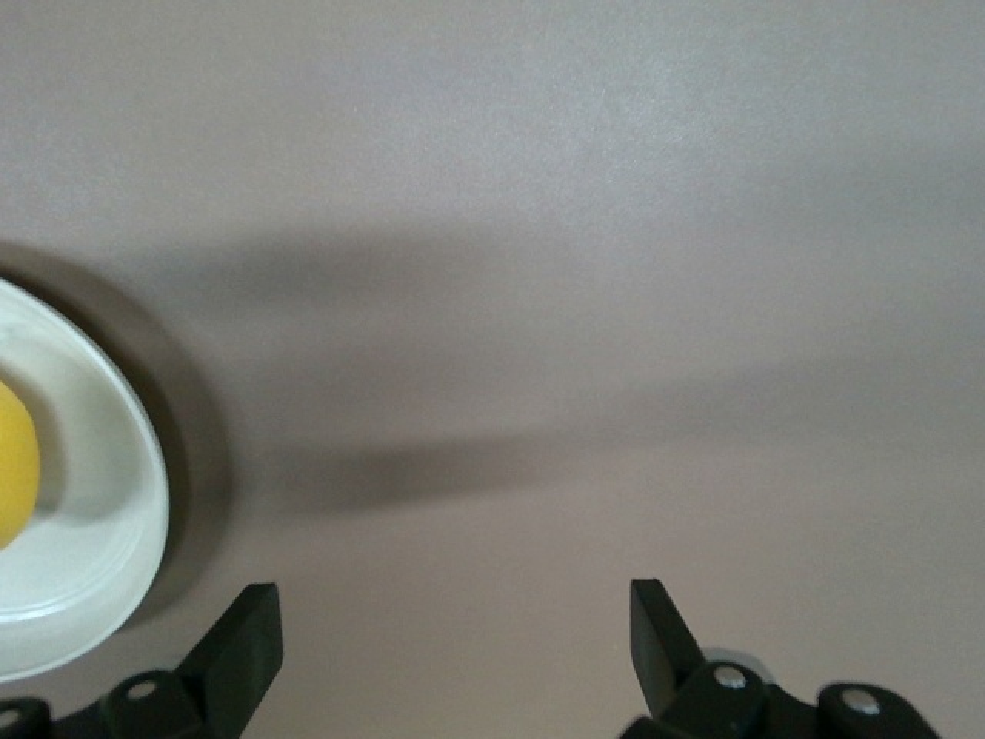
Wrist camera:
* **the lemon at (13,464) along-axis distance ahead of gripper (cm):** 7.2
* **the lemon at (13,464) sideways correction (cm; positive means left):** +17.9
